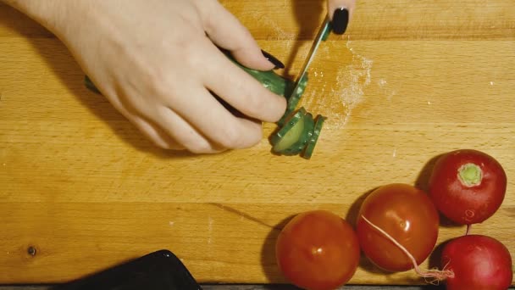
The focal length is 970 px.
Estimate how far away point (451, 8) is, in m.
0.647
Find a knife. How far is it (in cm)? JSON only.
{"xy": [307, 62], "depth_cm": 61.3}
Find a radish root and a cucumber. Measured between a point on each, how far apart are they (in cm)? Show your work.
Radish root: pixel (422, 273), depth ≈ 61.7 cm
Cucumber: pixel (313, 137), depth ≈ 64.5 cm
Gap across the image ≈ 10.9 cm
Depth gap = 64.5 − 61.7 = 2.8 cm
Total distance = √(gap across the image² + depth gap²) = √(10.9² + 2.8²) = 11.3 cm
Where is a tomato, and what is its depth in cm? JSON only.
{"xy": [399, 225], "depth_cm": 61.5}
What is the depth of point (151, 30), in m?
0.592
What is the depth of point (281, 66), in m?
0.636
